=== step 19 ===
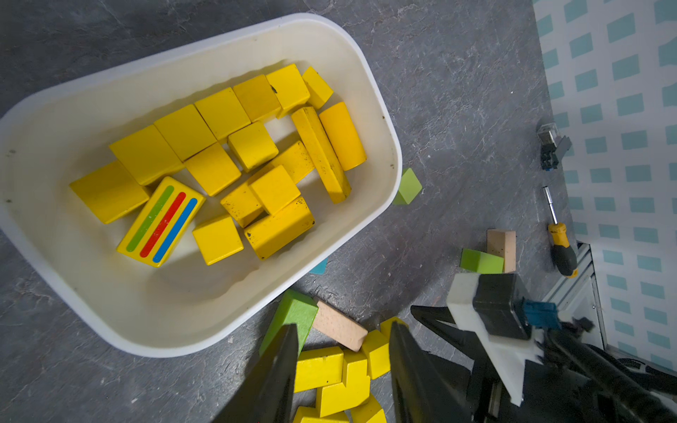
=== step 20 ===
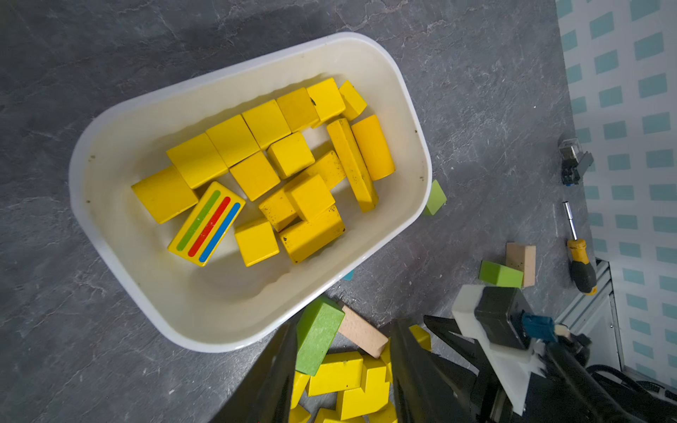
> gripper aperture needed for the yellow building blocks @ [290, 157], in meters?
around 0.033 m
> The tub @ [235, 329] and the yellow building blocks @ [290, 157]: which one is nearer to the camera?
the tub
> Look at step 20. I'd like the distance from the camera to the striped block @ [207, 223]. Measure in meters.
around 0.180 m
